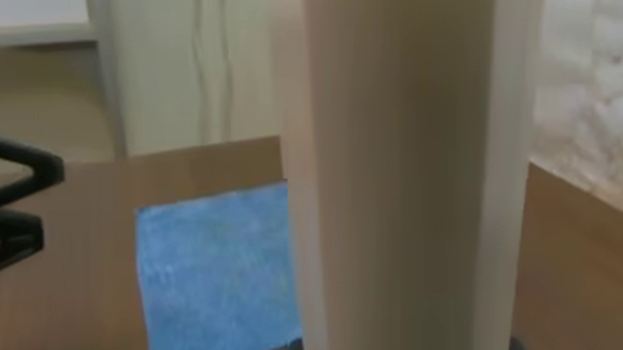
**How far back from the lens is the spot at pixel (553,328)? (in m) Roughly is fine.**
about 0.45 metres

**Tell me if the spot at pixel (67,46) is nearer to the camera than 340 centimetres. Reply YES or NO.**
YES

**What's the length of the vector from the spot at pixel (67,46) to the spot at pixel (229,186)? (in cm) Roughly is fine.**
about 85 centimetres

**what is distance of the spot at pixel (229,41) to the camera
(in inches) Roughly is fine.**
about 64 inches

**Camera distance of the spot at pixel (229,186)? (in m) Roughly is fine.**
about 0.75 metres

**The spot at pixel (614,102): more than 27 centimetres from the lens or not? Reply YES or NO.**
YES

